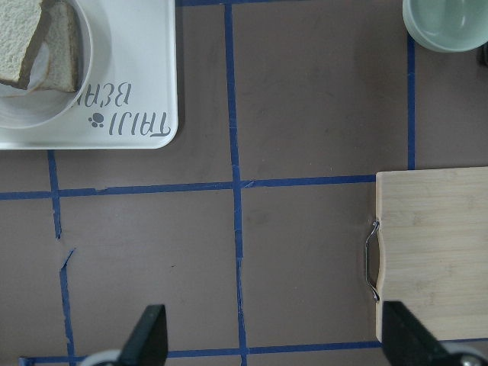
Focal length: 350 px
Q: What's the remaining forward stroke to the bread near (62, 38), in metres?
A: Looks like 0.290 m.
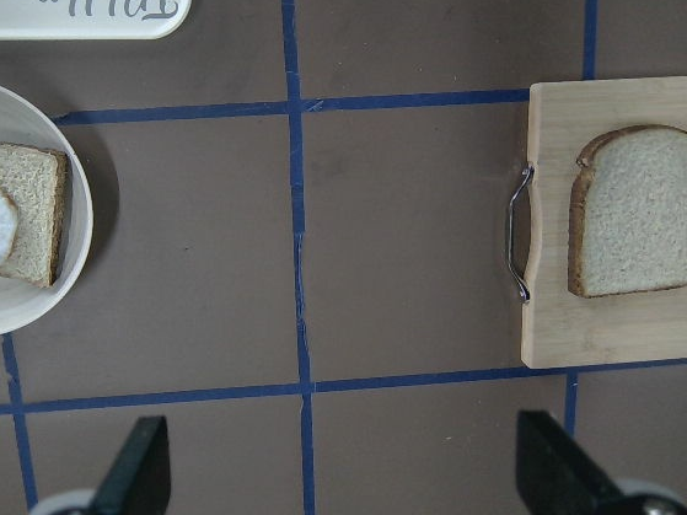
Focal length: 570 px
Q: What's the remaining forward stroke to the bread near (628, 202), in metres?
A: Looks like 0.296 m.
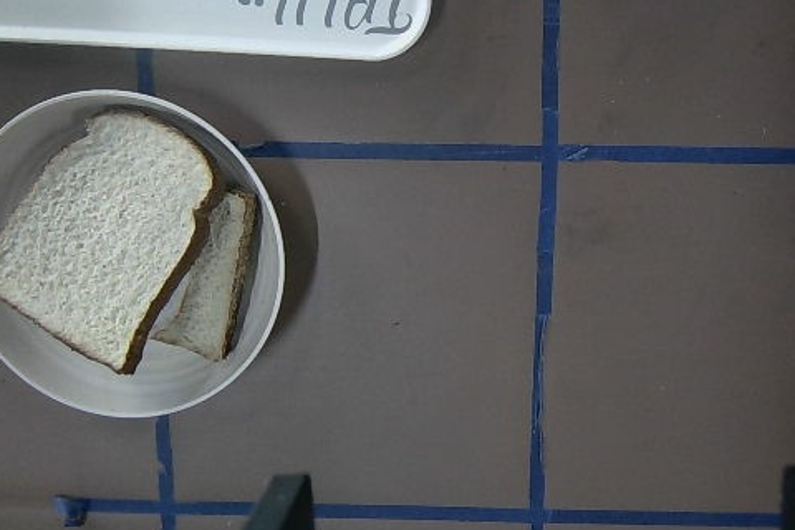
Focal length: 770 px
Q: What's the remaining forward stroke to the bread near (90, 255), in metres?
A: Looks like 0.282 m.
